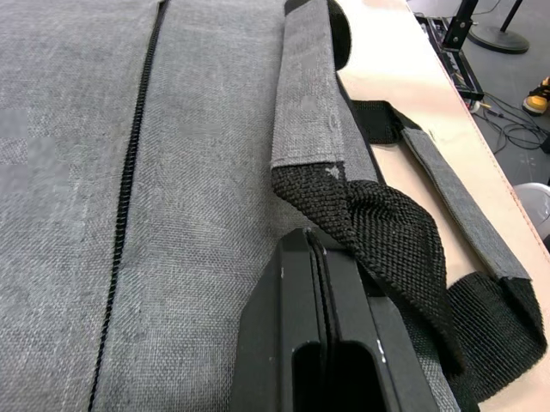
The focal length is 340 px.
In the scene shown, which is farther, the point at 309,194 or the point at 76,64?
the point at 76,64

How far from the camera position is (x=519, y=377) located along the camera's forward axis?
4.18 inches

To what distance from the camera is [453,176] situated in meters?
0.150

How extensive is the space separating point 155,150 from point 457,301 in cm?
10.7

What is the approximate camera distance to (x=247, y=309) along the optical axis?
2.78 inches

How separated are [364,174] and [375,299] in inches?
2.27

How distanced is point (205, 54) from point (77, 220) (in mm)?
90

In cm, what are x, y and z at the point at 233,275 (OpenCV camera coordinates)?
(-1.1, 1.8, 9.1)

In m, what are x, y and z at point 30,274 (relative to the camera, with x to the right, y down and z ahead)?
(-0.057, 0.016, 0.078)

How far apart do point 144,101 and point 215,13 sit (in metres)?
0.083

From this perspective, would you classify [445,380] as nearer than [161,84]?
Yes

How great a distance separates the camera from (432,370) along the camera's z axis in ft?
0.253

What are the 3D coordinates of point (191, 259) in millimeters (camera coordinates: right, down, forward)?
(-22, 14, 89)

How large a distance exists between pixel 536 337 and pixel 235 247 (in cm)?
9.9

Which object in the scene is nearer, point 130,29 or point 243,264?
point 243,264

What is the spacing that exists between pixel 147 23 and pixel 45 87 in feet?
0.189

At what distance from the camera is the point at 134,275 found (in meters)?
0.082

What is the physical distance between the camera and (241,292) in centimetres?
8.9

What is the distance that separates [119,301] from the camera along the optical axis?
0.078 metres

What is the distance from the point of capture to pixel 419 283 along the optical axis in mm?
77

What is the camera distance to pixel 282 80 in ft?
0.409

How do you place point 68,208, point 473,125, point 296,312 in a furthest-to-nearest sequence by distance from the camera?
point 473,125 → point 68,208 → point 296,312

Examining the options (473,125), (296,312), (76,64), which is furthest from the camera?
(473,125)
